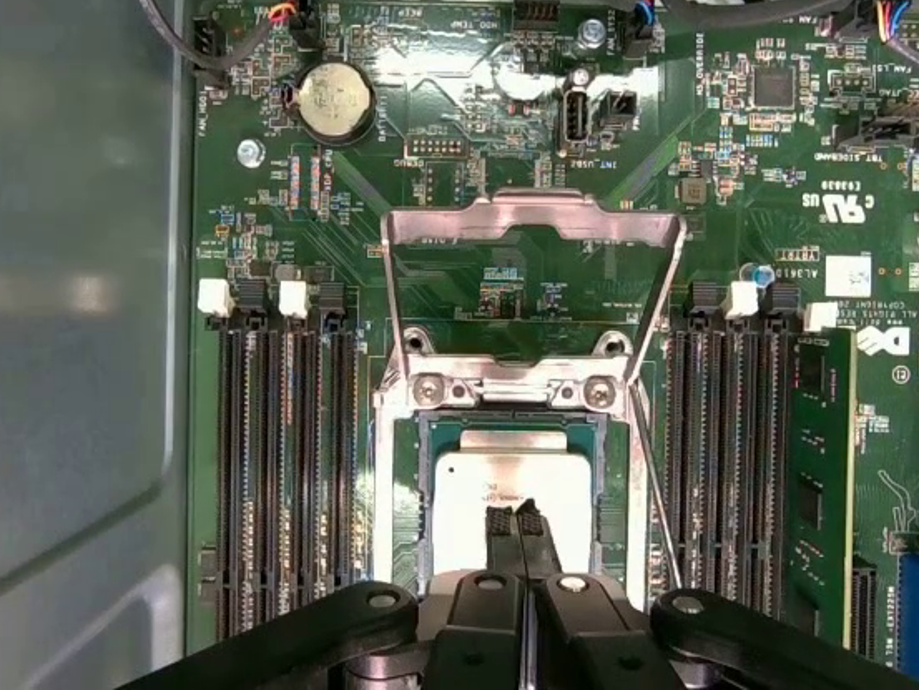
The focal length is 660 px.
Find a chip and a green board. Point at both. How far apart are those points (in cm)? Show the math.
Chip: at (773, 82), depth ≈ 18.4 cm
Green board: at (743, 115), depth ≈ 18.5 cm
Offset across the image ≈ 1.3 cm
Depth offset = 18.5 - 18.4 = 0.1 cm
Distance = √(offset across the image² + depth offset²) = √(1.3² + 0.1²) = 1.3 cm
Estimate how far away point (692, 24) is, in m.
0.171
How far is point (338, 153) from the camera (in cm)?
18.4
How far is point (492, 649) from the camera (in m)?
0.086
